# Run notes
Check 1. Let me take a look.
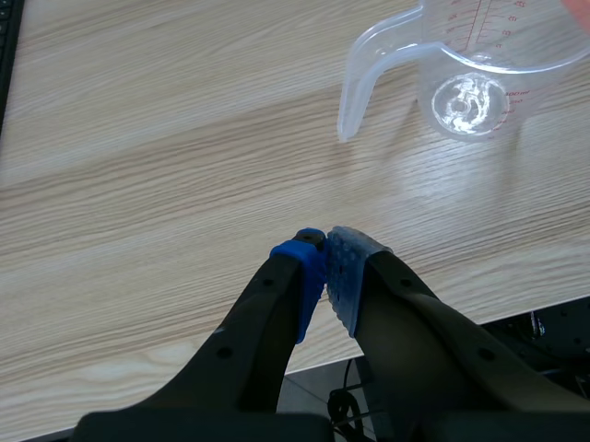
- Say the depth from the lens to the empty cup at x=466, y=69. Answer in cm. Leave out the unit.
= 18.1
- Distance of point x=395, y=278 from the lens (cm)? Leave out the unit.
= 8.9
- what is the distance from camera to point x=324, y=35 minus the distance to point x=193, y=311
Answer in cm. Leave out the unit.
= 7.0
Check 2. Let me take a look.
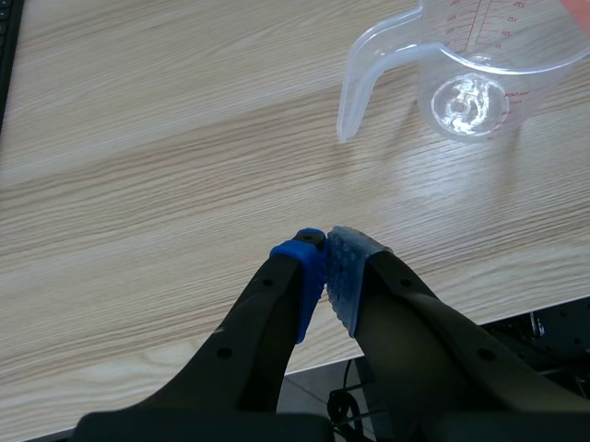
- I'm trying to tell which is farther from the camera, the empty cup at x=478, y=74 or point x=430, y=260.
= point x=430, y=260
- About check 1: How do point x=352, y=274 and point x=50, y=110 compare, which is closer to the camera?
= point x=352, y=274
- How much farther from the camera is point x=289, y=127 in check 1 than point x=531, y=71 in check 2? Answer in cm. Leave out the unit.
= 11.6
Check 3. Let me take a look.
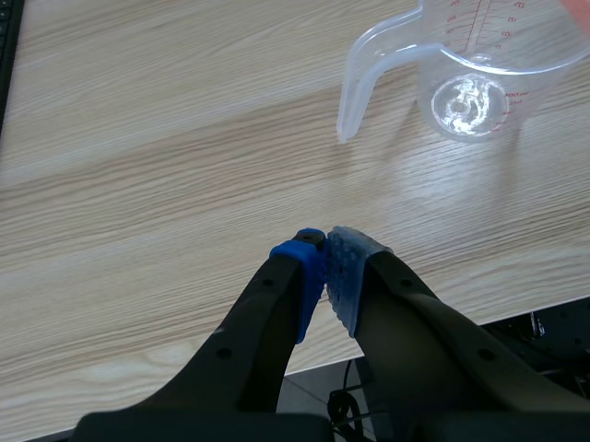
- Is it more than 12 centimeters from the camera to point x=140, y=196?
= Yes
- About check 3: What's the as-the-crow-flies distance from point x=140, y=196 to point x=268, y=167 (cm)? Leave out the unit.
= 10.5
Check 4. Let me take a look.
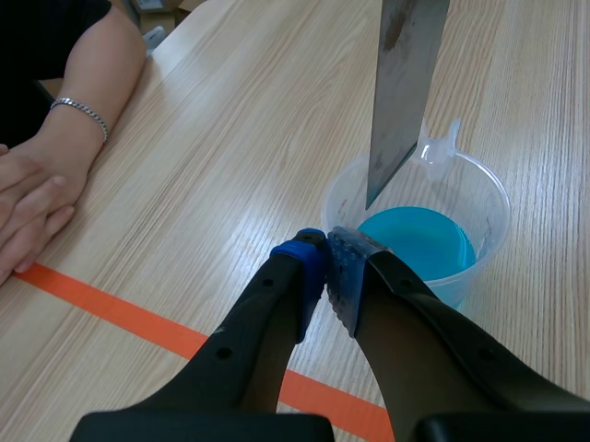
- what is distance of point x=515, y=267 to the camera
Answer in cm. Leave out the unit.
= 24.5
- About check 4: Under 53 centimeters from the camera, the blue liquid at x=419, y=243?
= Yes
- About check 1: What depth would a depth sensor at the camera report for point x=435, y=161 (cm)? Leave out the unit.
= 25.2
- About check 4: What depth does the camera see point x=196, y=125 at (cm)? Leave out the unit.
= 41.8
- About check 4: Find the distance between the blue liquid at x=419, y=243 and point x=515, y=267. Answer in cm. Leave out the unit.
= 6.7
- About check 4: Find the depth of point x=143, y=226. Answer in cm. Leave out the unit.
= 34.5
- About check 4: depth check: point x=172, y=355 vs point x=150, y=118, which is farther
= point x=150, y=118
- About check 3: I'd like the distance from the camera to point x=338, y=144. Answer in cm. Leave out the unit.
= 27.1
